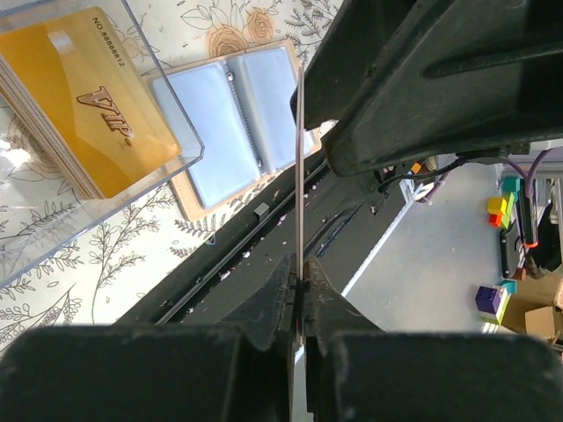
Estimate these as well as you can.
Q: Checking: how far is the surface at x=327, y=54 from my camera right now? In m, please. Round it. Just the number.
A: 0.13
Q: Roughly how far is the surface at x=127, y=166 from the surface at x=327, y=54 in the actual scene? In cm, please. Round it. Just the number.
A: 13
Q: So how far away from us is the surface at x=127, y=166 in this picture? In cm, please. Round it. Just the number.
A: 21
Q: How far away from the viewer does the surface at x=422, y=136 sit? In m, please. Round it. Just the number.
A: 0.11
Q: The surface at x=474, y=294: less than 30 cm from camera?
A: No
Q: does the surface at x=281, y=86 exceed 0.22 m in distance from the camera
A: Yes
